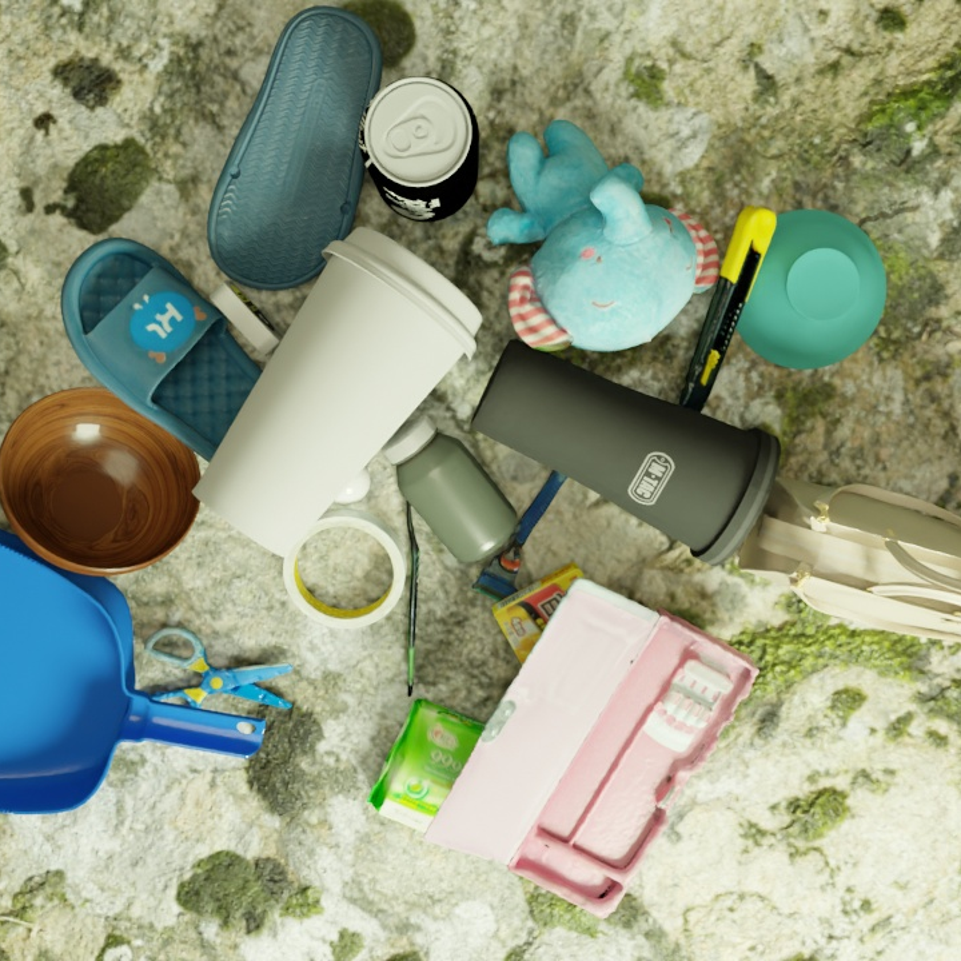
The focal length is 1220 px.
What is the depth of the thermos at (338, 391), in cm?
87.8
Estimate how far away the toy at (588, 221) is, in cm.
88.8
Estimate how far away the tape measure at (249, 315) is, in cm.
91.9
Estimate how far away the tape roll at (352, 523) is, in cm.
94.3
